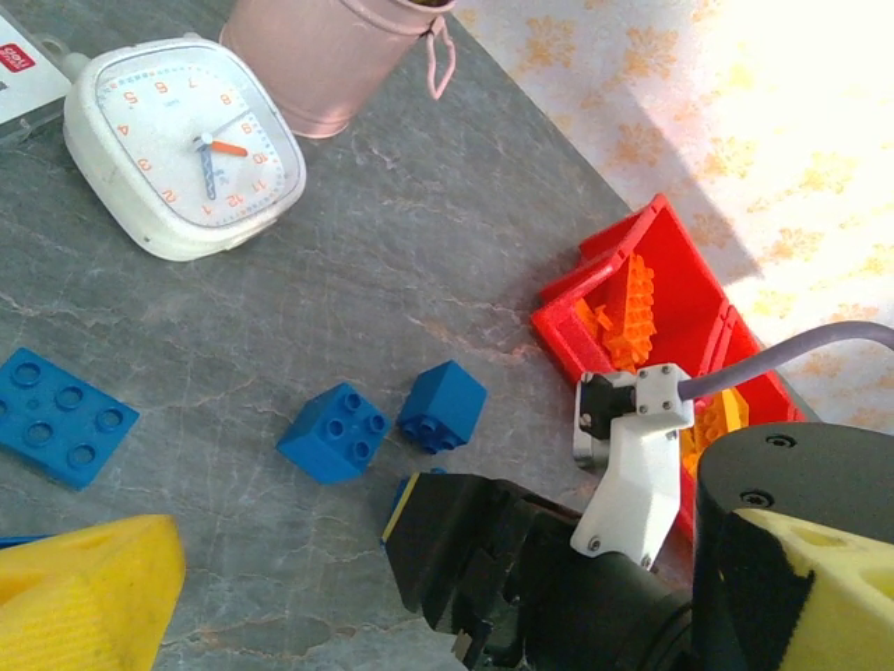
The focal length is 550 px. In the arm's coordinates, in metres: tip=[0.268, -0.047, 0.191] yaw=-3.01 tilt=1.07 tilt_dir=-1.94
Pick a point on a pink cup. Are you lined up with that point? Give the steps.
Pink cup: pixel (335, 56)
Where the gripper would land if it went straight down: (156, 569)
Gap right in the image: about 0.023 m
Gap up in the image: about 0.250 m
Image right, in the arm's axes = (cos(yaw), sin(yaw)) = (cos(-3.01), sin(-3.01)) = (-0.991, -0.131)
Image up, in the arm's axes = (-sin(yaw), cos(yaw)) = (0.131, -0.991)
Move = gap right * image right + gap up * image up = 0.023 * (-0.991, -0.131) + 0.250 * (0.131, -0.991) = (0.010, -0.251) m
Target = tip + move = (0.268, -0.047) + (0.010, -0.251) = (0.278, -0.298) m
Distance to move = sqrt(0.010^2 + (-0.251)^2) = 0.251 m
Lined up (within 0.02 m)? 0.251 >= 0.02, so no
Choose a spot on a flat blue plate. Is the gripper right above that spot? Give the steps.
Flat blue plate: pixel (59, 417)
Where the gripper would land if it went straight down: (156, 569)
Gap right in the image: about -0.049 m
Gap up in the image: about 0.051 m
Image right, in the arm's axes = (cos(yaw), sin(yaw)) = (cos(-3.01), sin(-3.01)) = (-0.991, -0.131)
Image up, in the arm's axes = (-sin(yaw), cos(yaw)) = (0.131, -0.991)
Move = gap right * image right + gap up * image up = -0.049 * (-0.991, -0.131) + 0.051 * (0.131, -0.991) = (0.055, -0.044) m
Target = tip + move = (0.268, -0.047) + (0.055, -0.044) = (0.323, -0.091) m
Distance to move = sqrt(0.055^2 + (-0.044)^2) = 0.070 m
Lined up (within 0.02 m)? 0.070 >= 0.02, so no
